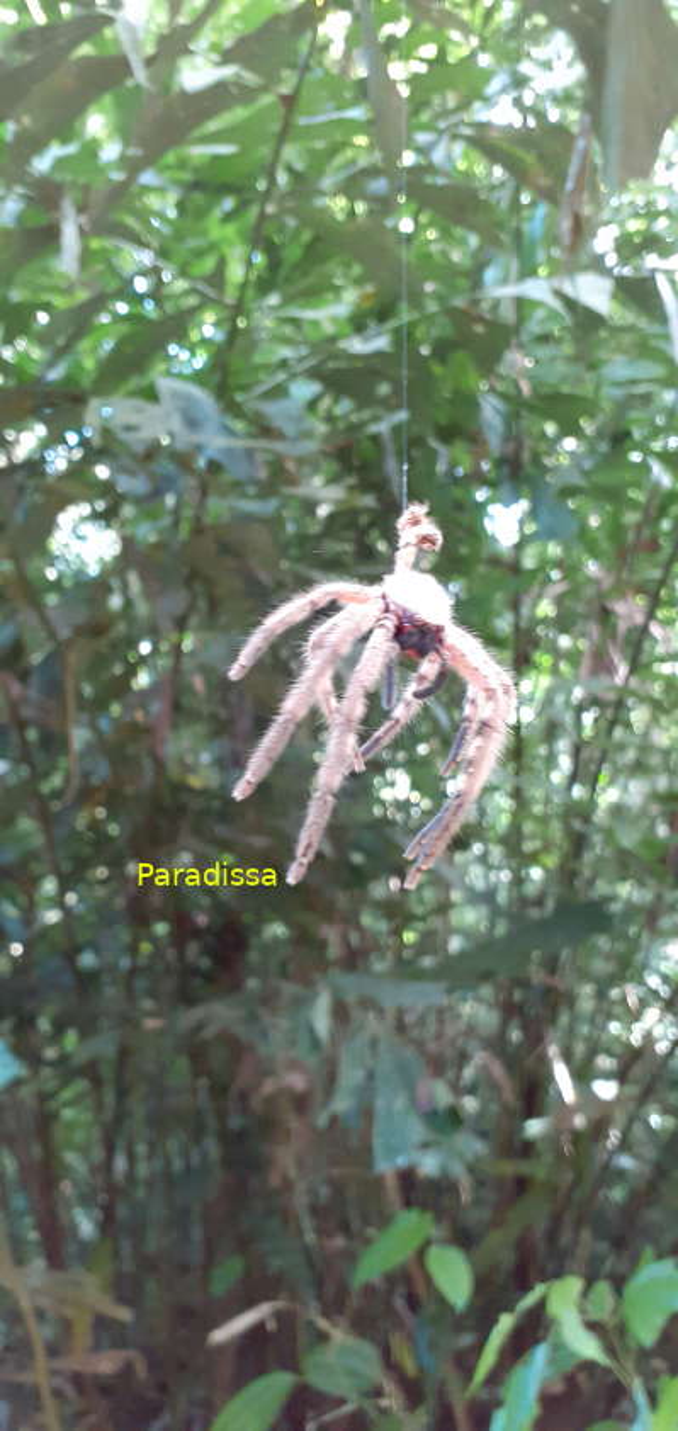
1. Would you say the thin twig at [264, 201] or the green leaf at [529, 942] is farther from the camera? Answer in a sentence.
The green leaf is the more distant one.
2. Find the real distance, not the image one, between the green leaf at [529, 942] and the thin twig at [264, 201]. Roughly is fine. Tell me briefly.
Around 84 centimeters.
